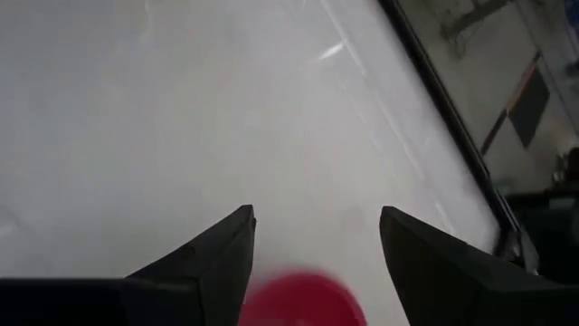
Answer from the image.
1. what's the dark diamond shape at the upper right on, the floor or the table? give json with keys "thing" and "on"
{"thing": "dark diamond shape", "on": "floor"}
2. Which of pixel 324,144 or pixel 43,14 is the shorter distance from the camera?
Pixel 43,14.
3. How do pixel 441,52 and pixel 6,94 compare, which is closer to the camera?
Looks like pixel 6,94.
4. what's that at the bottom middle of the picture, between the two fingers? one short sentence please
it's a blurry, rounded red thing, only partly in view.
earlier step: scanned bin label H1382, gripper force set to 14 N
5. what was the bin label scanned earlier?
it was H1382
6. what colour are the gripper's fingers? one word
black
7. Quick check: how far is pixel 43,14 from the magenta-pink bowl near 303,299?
About 266 mm, straight-line.
